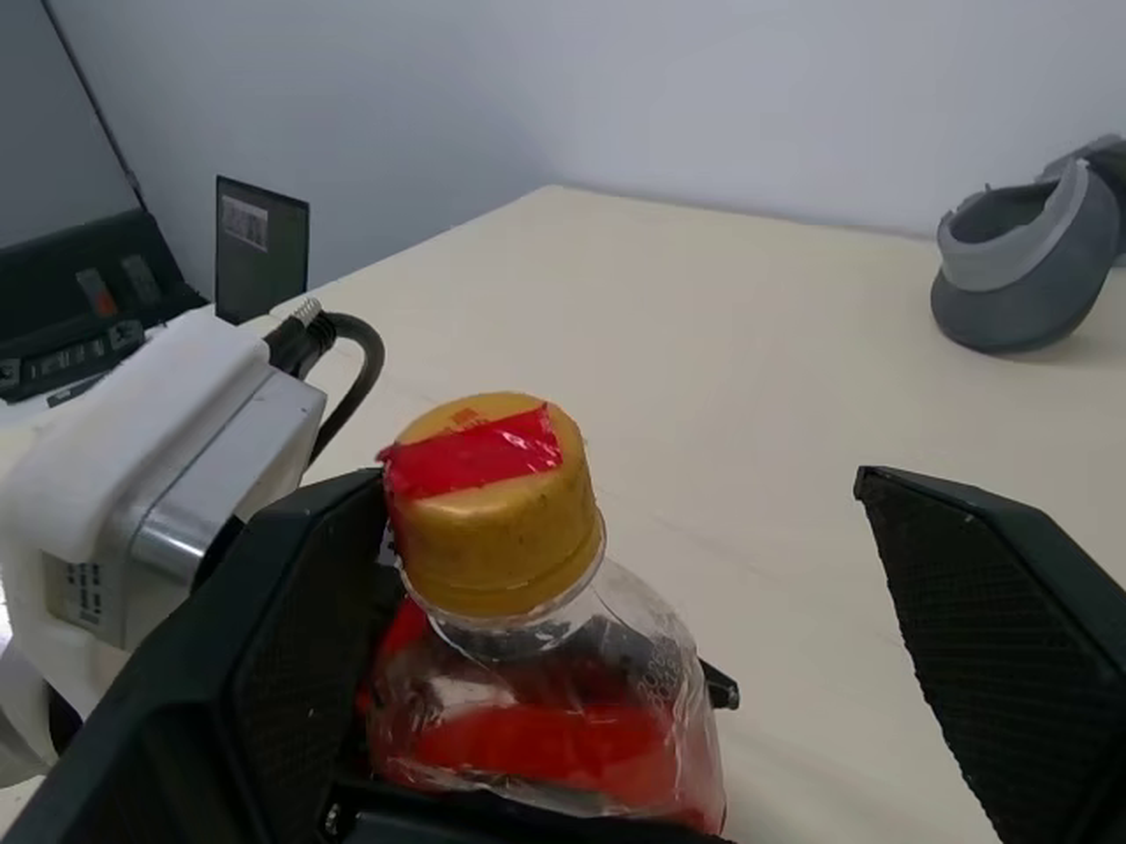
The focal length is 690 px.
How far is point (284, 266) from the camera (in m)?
0.79
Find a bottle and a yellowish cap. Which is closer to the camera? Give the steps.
Bottle: at (537, 677), depth ≈ 10.8 cm
Yellowish cap: at (495, 549), depth ≈ 8.5 cm
Depths: 8.5 < 10.8
Closer to the camera: yellowish cap
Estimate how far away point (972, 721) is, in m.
0.08
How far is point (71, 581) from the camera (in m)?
0.10
